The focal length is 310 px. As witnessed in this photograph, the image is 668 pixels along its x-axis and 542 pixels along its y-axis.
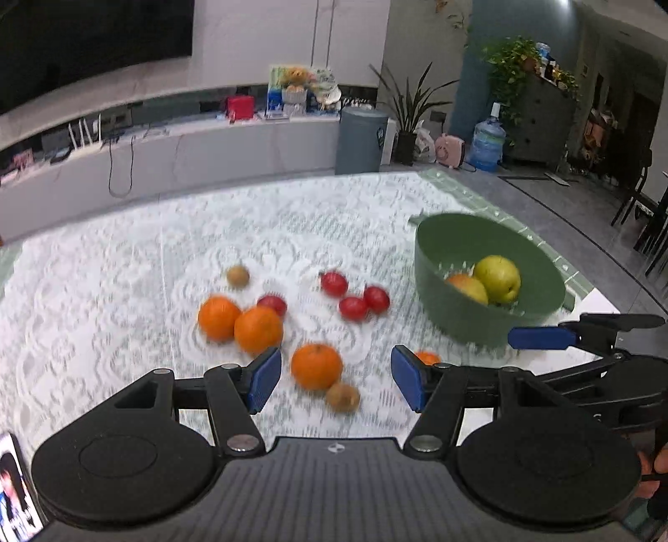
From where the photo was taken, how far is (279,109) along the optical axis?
160.4 centimetres

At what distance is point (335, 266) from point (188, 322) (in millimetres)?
199

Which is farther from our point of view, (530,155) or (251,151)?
(530,155)

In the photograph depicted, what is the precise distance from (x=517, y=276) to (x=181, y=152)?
151.7 cm

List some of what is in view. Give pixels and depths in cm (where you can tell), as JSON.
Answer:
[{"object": "kiwi", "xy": [342, 397], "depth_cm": 24.4}, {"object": "green colander bowl", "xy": [459, 321], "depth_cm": 29.0}, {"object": "phone", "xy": [15, 492]}]

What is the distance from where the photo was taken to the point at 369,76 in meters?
1.722

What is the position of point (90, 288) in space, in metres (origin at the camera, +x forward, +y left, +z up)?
(0.325, 0.330, -0.013)

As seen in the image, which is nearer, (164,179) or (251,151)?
(164,179)

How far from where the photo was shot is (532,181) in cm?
231.2

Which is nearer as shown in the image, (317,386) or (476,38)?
(317,386)

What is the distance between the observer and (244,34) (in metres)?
1.245

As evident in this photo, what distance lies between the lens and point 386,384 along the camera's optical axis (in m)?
0.281

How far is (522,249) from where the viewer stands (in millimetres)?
376

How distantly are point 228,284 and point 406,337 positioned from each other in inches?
8.52

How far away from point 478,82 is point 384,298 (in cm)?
263.5

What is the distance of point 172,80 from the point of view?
124.4 cm

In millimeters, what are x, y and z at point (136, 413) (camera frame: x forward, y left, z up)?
(62, 51, -35)

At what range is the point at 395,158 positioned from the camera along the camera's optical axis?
6.506ft
